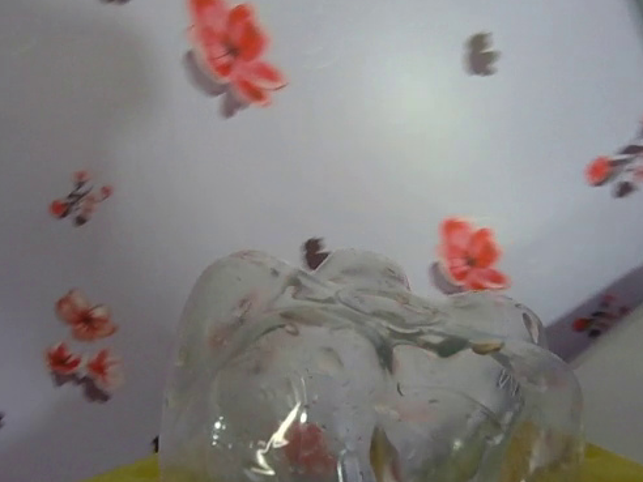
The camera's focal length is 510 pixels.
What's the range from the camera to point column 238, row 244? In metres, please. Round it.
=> About 0.57 m.
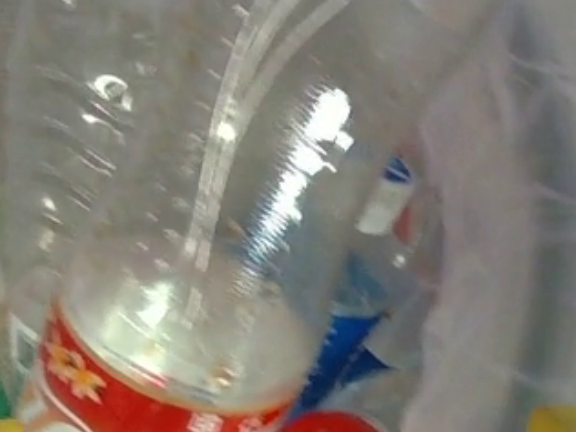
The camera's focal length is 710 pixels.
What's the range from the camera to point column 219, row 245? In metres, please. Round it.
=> About 0.16 m.
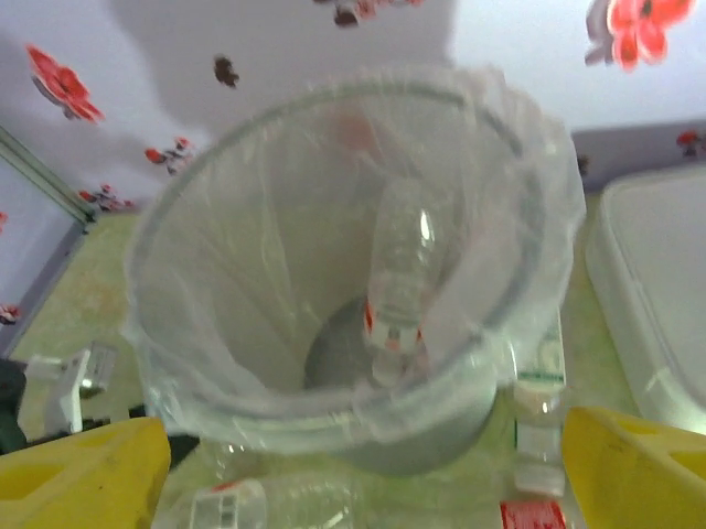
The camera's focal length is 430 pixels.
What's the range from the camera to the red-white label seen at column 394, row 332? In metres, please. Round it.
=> About 0.40 m.
